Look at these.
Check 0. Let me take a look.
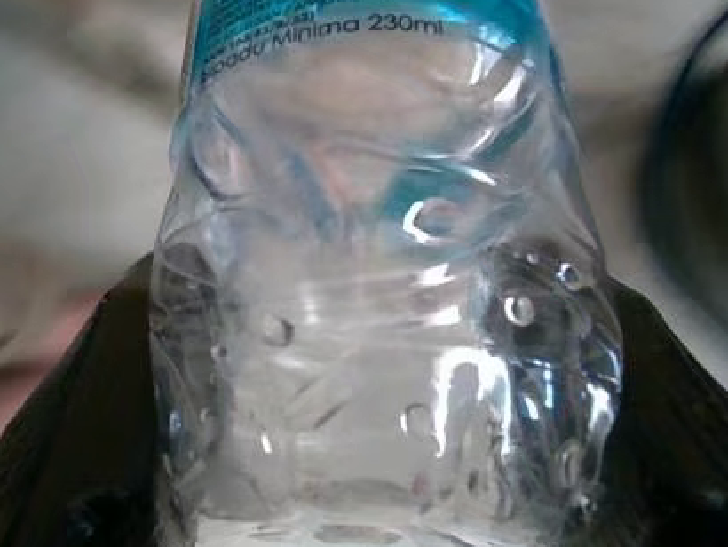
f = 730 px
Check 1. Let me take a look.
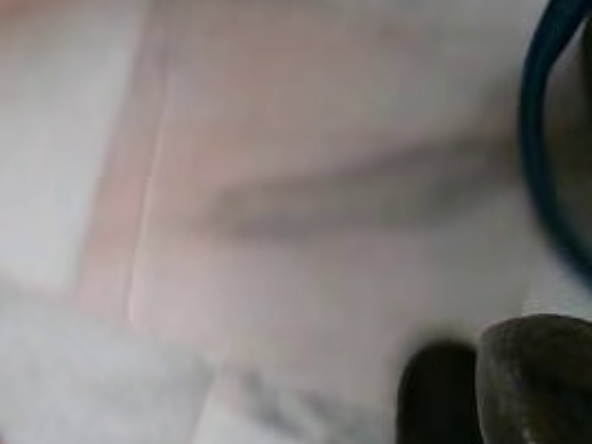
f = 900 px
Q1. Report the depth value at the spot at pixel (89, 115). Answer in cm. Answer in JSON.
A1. {"answer_cm": 66.9}

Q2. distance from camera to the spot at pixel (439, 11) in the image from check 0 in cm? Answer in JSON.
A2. {"answer_cm": 8.0}

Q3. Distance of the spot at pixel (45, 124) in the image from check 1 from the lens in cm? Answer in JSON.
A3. {"answer_cm": 66.9}

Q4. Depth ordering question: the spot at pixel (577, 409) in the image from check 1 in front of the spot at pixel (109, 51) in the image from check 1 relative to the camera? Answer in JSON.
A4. {"answer": true}

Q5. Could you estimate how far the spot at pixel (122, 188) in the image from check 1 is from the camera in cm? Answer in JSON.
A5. {"answer_cm": 66.3}

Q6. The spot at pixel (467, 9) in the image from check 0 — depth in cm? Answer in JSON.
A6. {"answer_cm": 8.1}

